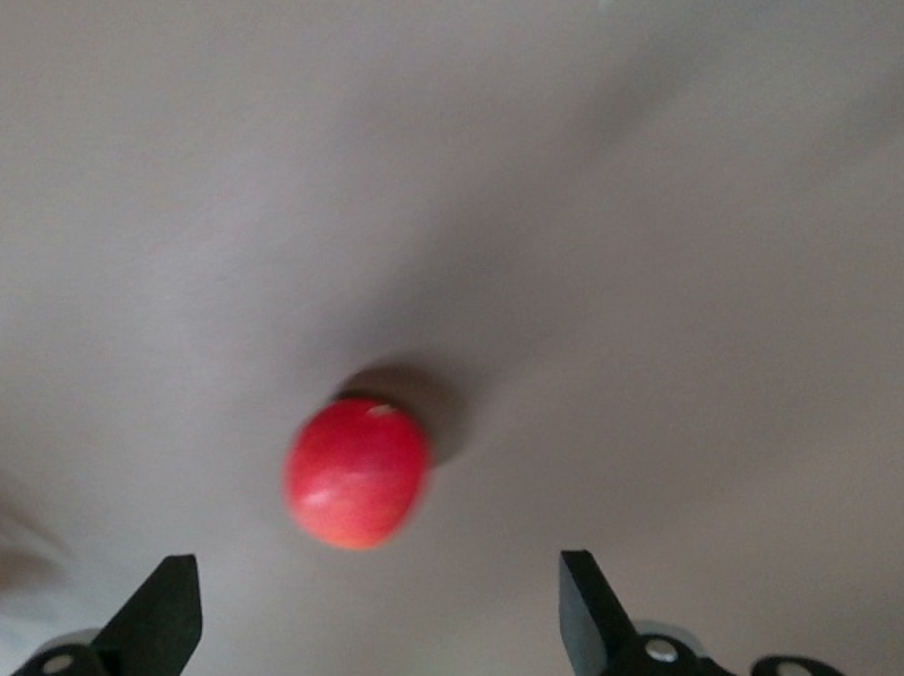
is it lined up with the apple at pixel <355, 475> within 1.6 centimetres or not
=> No
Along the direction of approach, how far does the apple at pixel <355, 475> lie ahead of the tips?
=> Something like 126 millimetres.
